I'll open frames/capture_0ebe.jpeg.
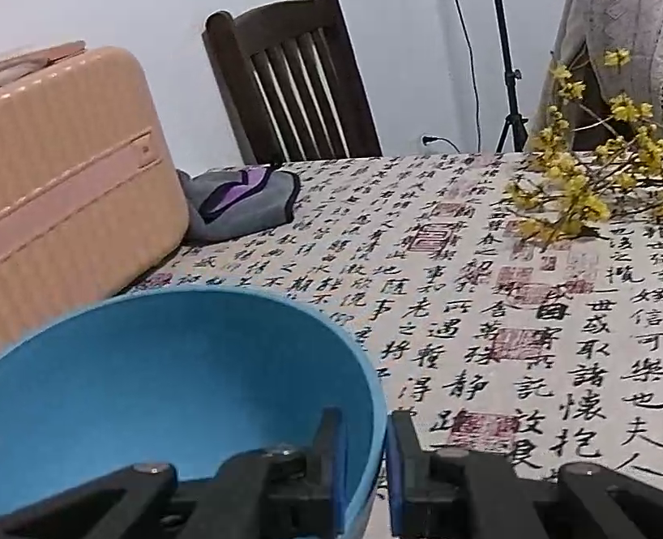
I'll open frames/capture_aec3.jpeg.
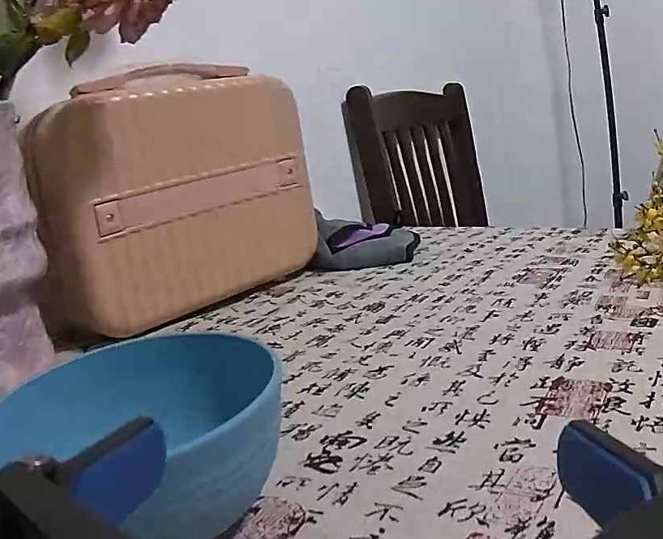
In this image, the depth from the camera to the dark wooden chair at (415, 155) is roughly 120 cm.
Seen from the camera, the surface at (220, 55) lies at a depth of 85 cm.
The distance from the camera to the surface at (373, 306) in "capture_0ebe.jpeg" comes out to 48 cm.
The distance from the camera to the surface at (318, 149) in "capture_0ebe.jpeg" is 117 cm.
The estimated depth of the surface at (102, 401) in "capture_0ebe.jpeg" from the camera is 21 cm.
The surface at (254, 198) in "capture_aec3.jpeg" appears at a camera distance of 66 cm.
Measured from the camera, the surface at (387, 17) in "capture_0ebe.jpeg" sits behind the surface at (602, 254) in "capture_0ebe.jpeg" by 106 cm.
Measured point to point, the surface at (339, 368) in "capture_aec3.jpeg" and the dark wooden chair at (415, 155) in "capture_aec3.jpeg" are 83 cm apart.
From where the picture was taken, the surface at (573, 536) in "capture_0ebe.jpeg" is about 7 cm away.
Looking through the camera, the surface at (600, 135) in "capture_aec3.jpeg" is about 175 cm away.
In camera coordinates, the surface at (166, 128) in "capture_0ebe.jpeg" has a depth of 88 cm.
